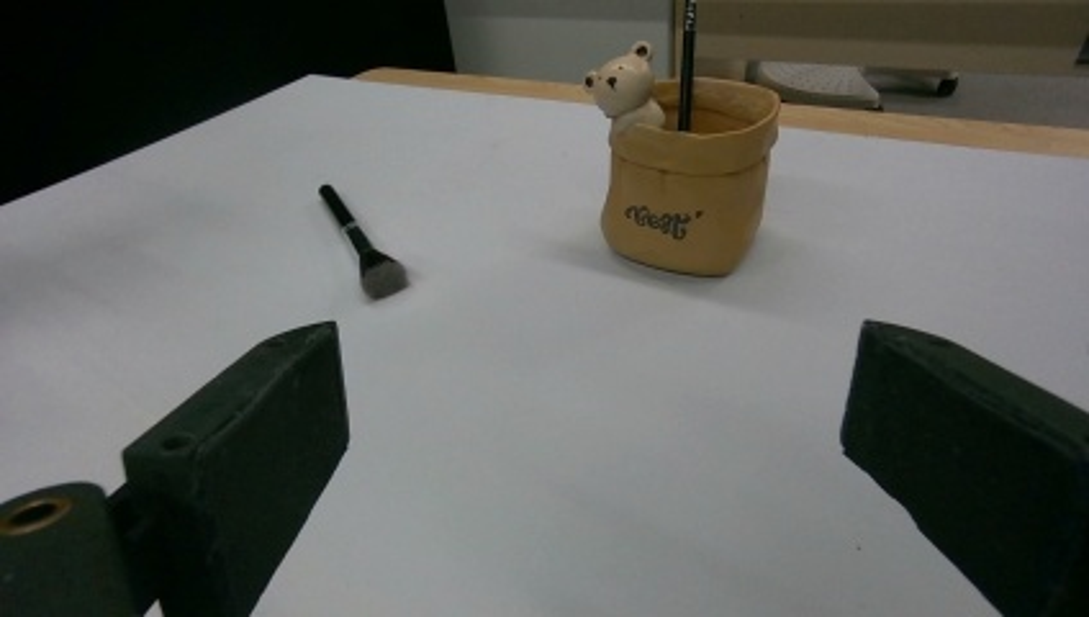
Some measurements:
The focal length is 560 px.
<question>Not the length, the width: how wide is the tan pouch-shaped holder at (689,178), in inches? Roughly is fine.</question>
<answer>It measures about 3 in.</answer>
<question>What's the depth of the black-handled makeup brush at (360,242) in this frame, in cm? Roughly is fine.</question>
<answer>Estimated at 33 cm.</answer>
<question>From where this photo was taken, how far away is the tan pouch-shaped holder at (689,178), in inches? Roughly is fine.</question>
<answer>Roughly 10 in.</answer>
